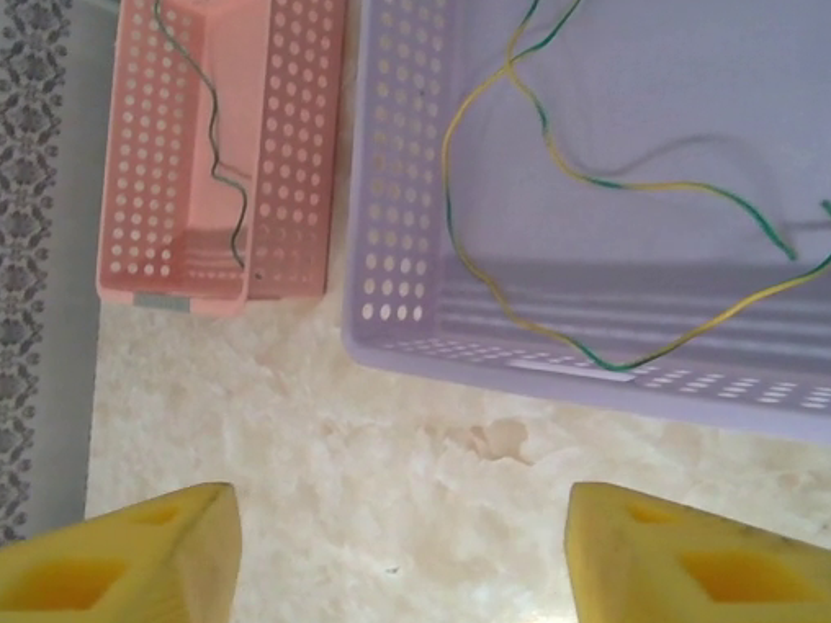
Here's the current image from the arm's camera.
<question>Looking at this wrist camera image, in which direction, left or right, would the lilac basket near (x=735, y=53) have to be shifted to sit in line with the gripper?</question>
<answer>left</answer>
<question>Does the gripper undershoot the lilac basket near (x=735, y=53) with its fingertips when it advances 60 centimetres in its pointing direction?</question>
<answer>no</answer>
